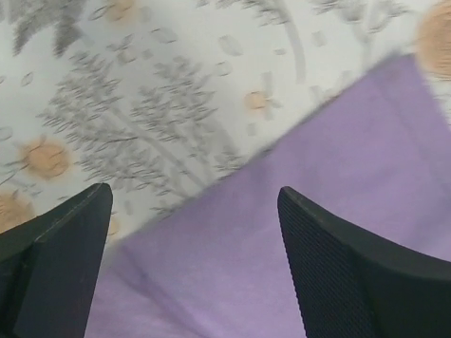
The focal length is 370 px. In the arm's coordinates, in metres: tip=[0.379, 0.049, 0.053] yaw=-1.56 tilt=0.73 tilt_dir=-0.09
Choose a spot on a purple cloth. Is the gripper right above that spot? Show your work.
Purple cloth: at (195, 297)
Where the gripper would land: (185, 173)
Offset right in the image ≈ 0.005 m
Offset up in the image ≈ -0.069 m
Image right, in the arm's axes = (cos(yaw), sin(yaw)) = (cos(-1.56), sin(-1.56)) = (0.011, -1.000)
Image up, in the arm's axes = (-sin(yaw), cos(yaw)) = (1.000, 0.011)
Move = offset right * image right + offset up * image up = 0.005 * (0.011, -1.000) + (-0.069) * (1.000, 0.011) = (-0.069, -0.006) m
Goal = tip + move = (0.379, 0.049) + (-0.069, -0.006) = (0.310, 0.043) m
Distance to move = sqrt((-0.069)^2 + (-0.006)^2) = 0.069 m
Lined up (within 0.02 m)? 0.069 >= 0.02, so no
